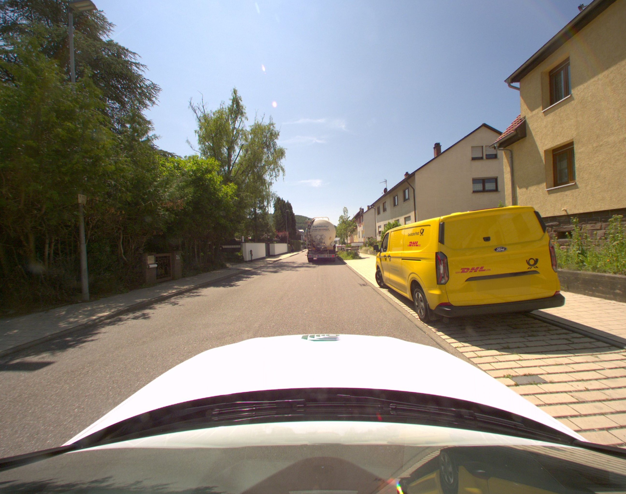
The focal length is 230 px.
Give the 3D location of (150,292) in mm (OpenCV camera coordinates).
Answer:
(-5482, 1518, 7707)

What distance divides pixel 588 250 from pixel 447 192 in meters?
16.3

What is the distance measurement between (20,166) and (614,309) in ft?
38.2

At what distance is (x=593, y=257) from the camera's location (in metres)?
5.44

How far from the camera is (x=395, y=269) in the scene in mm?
5929

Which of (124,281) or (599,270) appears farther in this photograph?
(124,281)

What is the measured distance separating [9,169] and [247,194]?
10285mm

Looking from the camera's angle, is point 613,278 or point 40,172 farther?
point 40,172

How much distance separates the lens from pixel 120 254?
8.27m

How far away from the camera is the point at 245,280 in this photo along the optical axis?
35.2 ft

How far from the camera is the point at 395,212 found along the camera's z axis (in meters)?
26.6

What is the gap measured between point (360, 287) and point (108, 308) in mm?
7136

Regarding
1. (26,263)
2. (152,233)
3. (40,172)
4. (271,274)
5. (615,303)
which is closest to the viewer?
(615,303)

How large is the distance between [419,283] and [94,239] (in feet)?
30.4

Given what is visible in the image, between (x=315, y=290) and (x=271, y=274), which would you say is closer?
(x=315, y=290)

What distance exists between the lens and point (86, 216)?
256 inches

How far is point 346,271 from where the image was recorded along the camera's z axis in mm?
13028

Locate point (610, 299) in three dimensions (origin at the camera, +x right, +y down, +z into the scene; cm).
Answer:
(575, 105, 459)

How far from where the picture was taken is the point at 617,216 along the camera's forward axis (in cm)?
660

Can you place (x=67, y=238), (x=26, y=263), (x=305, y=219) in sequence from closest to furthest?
(x=26, y=263), (x=67, y=238), (x=305, y=219)

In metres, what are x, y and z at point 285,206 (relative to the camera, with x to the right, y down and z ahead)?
(-7.92, -9.69, 58.23)

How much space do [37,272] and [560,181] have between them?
16.2 meters

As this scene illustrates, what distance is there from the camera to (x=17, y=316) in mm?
5340
